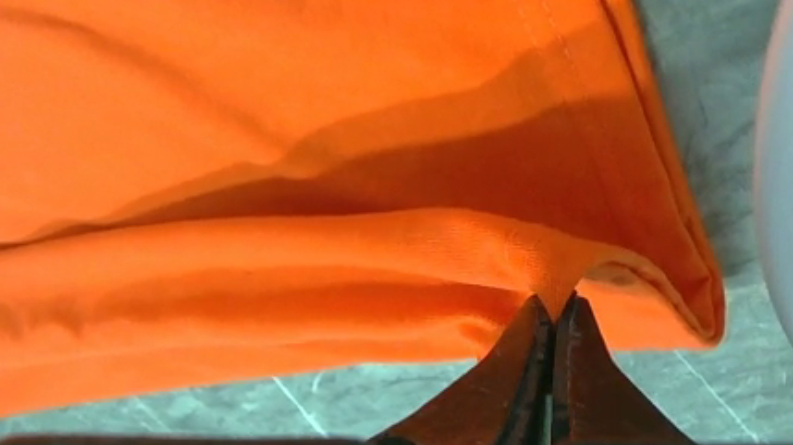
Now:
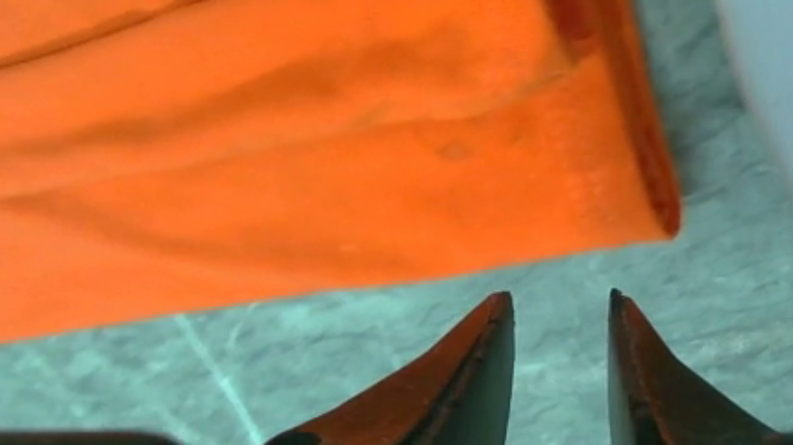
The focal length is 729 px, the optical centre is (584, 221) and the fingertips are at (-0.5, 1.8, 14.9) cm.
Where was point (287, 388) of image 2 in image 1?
[367, 420]
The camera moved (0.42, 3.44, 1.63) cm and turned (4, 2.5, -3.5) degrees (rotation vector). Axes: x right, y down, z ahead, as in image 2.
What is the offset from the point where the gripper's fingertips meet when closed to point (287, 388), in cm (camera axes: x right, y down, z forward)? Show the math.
In image 1: (367, 420)
Lens distortion: small
With the camera's turn undone = (367, 420) rotated by (-4, -2.5, 3.5) degrees = (313, 464)
Disparity in y = 464 - 388 = 76 px
Pixels from centre = 464 - 221 = 243 px
Depth = (focal length * move down - pixels from centre * move ahead) / disparity = (729 * 3.44 - 243 * 1.63) / 76 = (2507.76 - 396.09) / 76 = 2111.67 / 76 = 27.8 cm
Right of the camera = (x - centre x) * depth / focal length = (287 - 584) * 27.8 / 729 = -11.3 cm
Down from the camera = (y - centre y) * depth / focal length = (388 - 221) * 27.8 / 729 = 6.4 cm
From the fingertips = (right, down, depth) - fingertips = (-11.3, 6.4, 27.8) - (-0.5, 1.8, 14.9) = (-10.8, 4.6, 12.9) cm
Between the fingers? no
